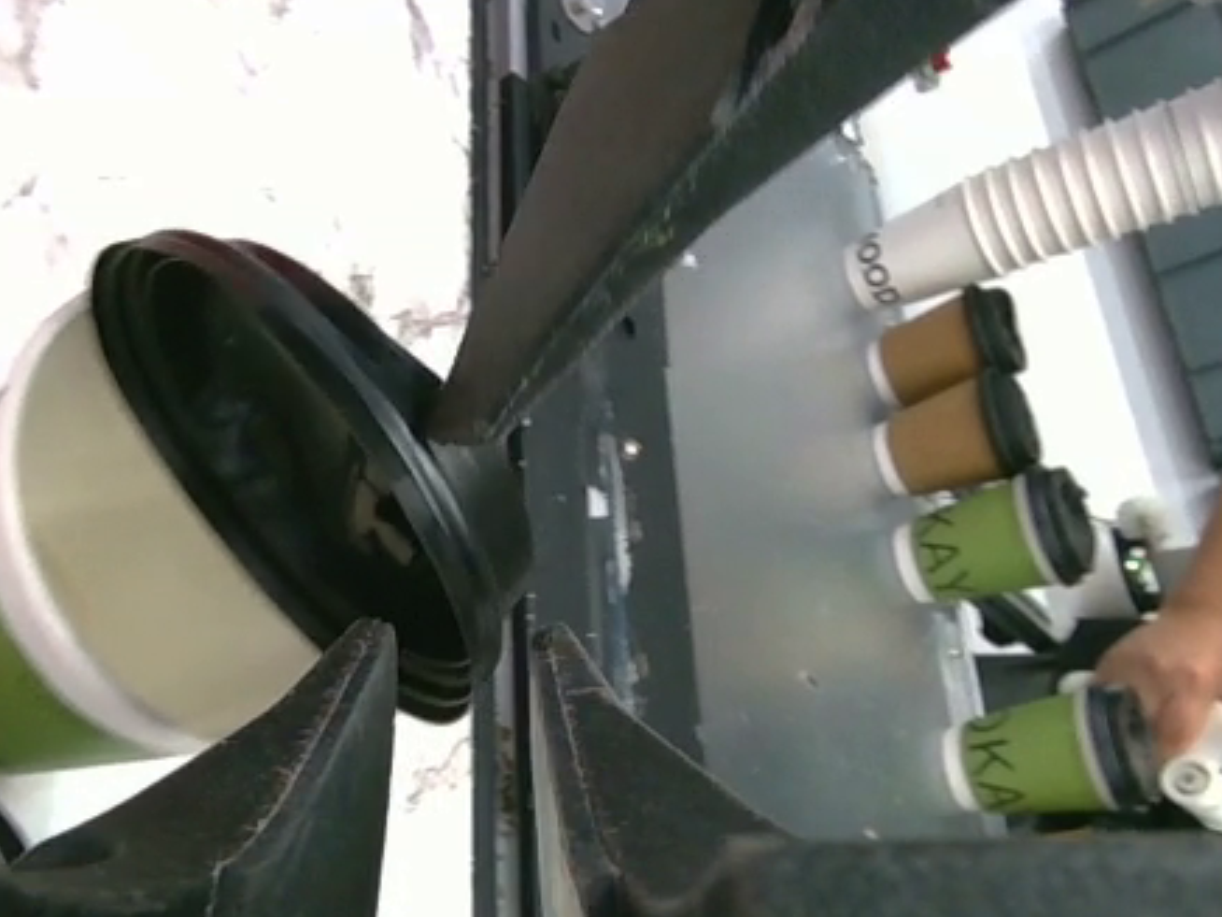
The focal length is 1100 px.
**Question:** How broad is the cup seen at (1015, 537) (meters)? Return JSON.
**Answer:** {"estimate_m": 0.074}

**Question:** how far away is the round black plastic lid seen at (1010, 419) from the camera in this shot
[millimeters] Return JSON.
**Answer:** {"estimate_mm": 792}

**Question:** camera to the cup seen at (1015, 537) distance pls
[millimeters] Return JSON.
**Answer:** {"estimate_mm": 756}

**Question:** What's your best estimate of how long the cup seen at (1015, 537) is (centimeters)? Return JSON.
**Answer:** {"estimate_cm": 13.5}

